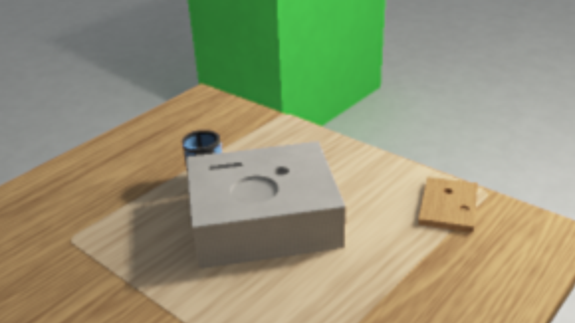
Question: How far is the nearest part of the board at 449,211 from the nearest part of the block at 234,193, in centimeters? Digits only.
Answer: 9.2

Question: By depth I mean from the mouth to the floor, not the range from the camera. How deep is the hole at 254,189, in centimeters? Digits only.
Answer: 0.5

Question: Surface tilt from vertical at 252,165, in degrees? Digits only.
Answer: 89

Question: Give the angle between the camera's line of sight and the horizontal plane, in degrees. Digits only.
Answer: 33

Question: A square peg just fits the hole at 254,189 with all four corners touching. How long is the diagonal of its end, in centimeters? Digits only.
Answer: 5.4

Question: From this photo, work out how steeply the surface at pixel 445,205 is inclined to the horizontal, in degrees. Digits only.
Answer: 1

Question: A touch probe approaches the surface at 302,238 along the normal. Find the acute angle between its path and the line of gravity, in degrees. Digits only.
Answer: 90

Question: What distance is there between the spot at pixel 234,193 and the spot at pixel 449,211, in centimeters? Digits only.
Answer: 25.0

